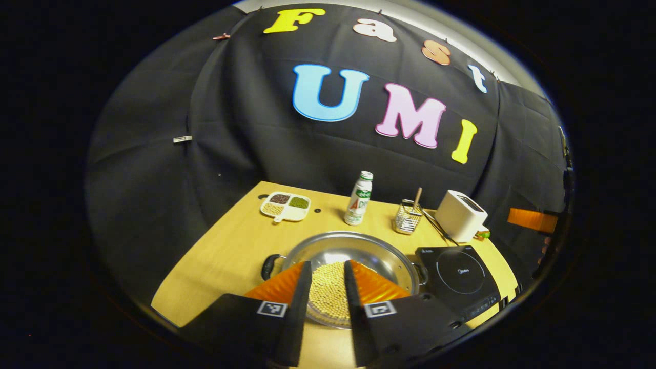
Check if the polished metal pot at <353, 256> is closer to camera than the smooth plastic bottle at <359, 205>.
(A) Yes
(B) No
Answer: A
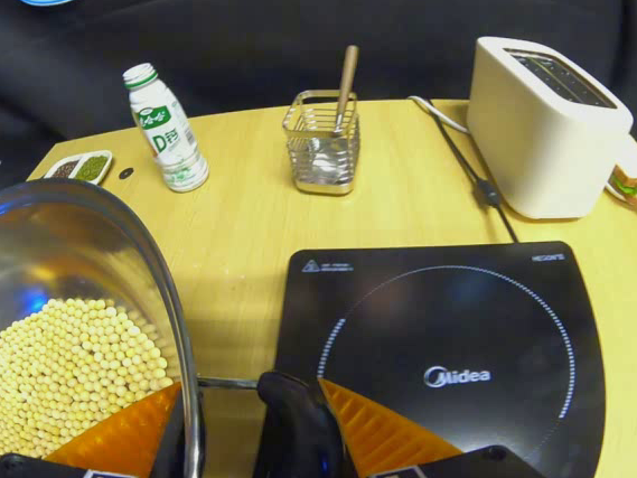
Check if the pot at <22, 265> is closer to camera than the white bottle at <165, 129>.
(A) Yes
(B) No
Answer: A
